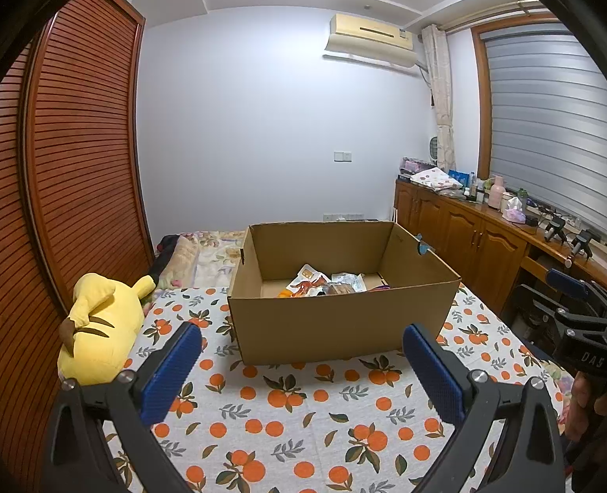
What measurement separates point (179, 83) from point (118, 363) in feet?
7.027

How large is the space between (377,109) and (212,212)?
1.823m

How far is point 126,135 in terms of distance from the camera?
2.765 ft

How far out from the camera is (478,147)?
1515 mm

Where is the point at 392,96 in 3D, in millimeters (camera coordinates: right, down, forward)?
(859, -1457, 1903)

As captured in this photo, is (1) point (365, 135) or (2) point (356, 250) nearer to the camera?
(2) point (356, 250)

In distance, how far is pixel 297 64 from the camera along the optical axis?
1668 millimetres

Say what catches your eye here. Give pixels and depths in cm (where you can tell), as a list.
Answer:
- orange-print cloth (289, 419): 22.7 cm
- open cardboard box (336, 324): 27.7 cm
- yellow plush toy (100, 328)
- wooden sideboard (481, 237): 125.5 cm
- slatted wardrobe doors (69, 197)

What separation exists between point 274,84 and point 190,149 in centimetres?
91.3

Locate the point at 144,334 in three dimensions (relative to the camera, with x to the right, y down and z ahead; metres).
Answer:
(-0.272, 0.148, 0.328)

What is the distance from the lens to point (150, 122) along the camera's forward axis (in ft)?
5.290

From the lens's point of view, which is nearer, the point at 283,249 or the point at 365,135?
the point at 283,249

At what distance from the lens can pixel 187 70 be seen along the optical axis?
1.497 meters

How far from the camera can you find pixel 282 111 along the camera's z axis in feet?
6.023

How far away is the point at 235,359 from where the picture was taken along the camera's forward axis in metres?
0.309

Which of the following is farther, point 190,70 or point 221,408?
point 190,70

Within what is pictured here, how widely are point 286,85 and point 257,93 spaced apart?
0.833ft

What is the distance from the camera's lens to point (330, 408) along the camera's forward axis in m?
0.240
